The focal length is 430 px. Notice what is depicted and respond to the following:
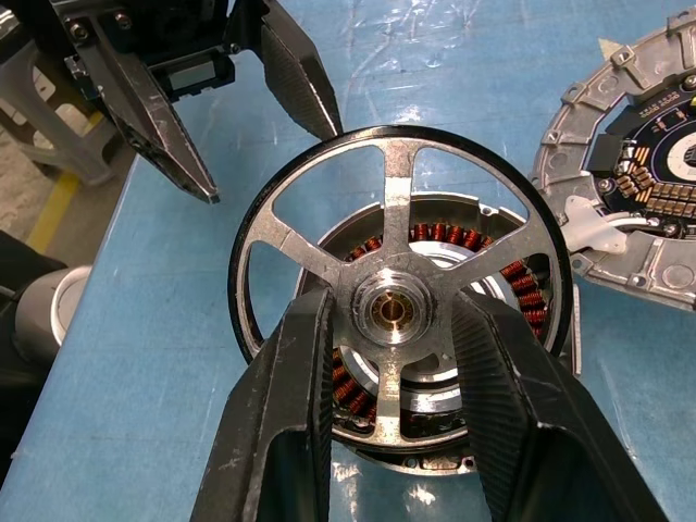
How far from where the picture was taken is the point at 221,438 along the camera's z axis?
0.060m

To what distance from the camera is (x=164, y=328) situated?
20.5cm

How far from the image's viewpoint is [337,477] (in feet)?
0.520

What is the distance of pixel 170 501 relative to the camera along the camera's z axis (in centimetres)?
16.5

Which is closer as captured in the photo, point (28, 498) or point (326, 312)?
point (326, 312)

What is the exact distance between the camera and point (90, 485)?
0.572 feet

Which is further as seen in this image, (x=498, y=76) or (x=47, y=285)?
(x=47, y=285)

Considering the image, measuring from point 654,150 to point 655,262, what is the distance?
0.129ft

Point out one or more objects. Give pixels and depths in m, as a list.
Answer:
- spoked rotor (397, 310): 0.098 m

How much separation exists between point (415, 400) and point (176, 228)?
170 mm

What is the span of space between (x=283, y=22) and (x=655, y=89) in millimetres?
126

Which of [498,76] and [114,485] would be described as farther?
[498,76]

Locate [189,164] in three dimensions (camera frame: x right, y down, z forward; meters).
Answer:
(-0.048, -0.030, 0.130)

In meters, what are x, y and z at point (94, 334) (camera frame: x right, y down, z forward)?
(-0.125, 0.036, 0.211)

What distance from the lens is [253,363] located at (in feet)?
0.235

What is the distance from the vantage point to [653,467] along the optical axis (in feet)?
0.468

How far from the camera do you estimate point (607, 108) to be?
0.141 metres

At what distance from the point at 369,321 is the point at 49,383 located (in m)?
0.185
